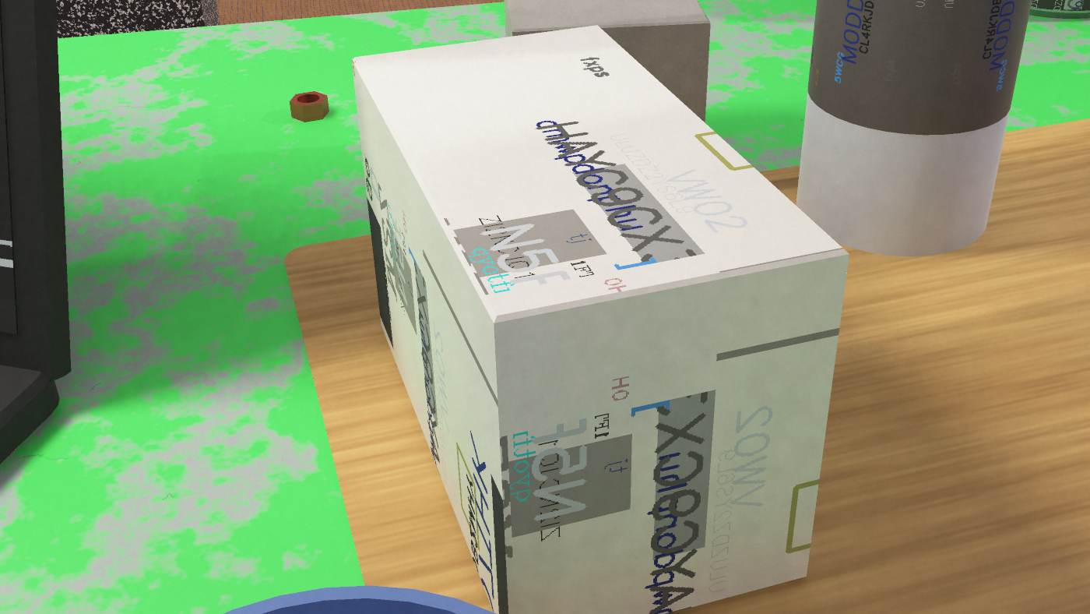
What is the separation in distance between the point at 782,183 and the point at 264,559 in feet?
0.739

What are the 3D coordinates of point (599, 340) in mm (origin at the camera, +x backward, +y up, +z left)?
(-203, -6, -9)

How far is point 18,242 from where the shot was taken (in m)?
0.295

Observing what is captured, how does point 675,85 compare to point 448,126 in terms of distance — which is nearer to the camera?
point 448,126

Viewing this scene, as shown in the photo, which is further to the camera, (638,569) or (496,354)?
(638,569)

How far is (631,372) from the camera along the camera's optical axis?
0.208 meters

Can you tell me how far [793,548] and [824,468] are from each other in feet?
0.134

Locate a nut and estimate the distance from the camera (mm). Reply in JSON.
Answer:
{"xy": [309, 106], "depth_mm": 458}

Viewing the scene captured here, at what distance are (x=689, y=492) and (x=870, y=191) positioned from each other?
162 millimetres

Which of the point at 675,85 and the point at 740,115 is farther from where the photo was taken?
the point at 740,115

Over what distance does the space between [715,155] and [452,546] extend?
0.333ft

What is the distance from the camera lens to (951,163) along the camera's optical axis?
349 millimetres

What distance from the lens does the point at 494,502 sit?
223 mm

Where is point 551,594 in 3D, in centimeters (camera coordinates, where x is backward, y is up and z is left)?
(-23.1, -5.5, -0.1)

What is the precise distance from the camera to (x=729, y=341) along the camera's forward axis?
212mm

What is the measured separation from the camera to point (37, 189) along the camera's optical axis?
29.0 cm

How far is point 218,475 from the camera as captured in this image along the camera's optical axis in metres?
0.286

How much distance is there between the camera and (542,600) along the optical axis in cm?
23.1
